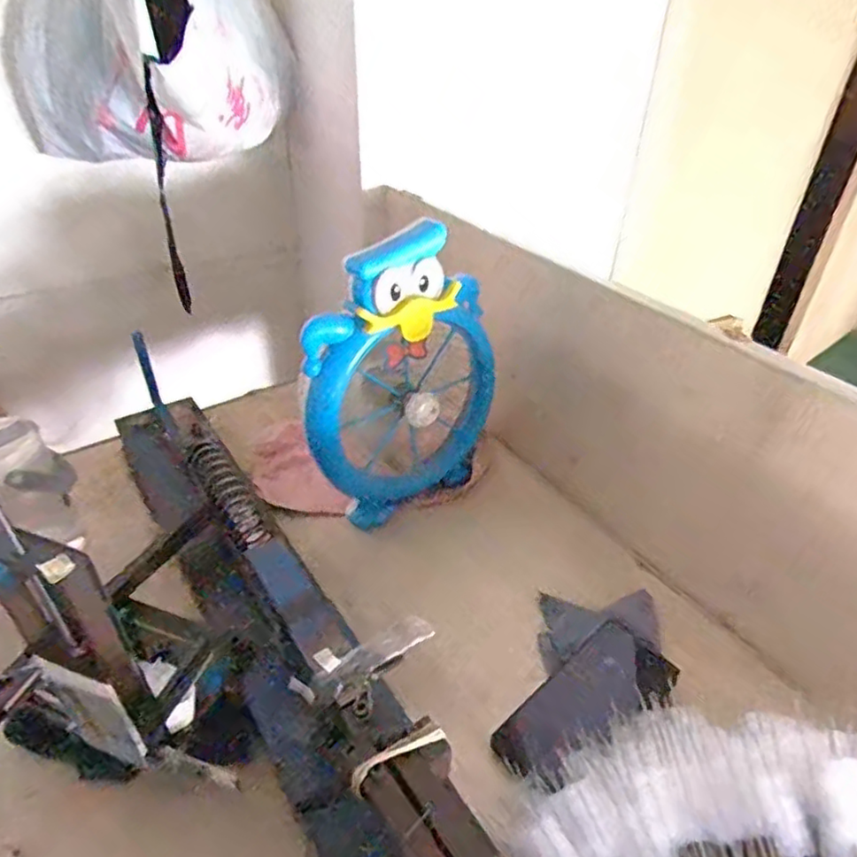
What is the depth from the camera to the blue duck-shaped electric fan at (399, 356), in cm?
67.3
